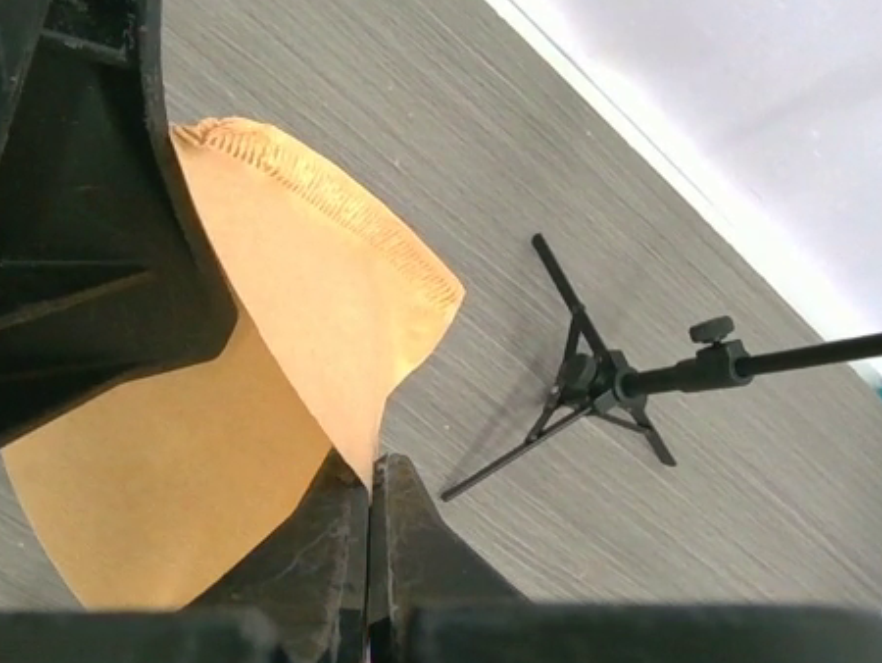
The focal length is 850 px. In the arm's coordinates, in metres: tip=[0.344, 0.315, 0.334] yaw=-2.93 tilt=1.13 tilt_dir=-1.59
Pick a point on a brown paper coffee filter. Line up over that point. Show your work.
Brown paper coffee filter: at (157, 481)
Spot straight below the gripper: (97, 513)
Error right in the picture ≈ -0.032 m, after correcting for the viewing angle (in raw pixels, the point is right of the landing spot)
Error up in the picture ≈ -0.002 m
Picture right, in the arm's axes = (cos(yaw), sin(yaw)) = (cos(-2.93), sin(-2.93)) = (-0.978, -0.210)
Picture up, in the arm's axes = (-sin(yaw), cos(yaw)) = (0.210, -0.978)
Move = error right · picture right + error up · picture up = -0.032 · (-0.978, -0.210) + (-0.002) · (0.210, -0.978) = (0.031, 0.009) m
Goal = tip + move = (0.344, 0.315) + (0.031, 0.009) = (0.375, 0.324) m
Distance to move = √(0.031² + 0.009²) = 0.032 m
Lined up already (within 0.02 m)? 0.032 ≥ 0.02, so no
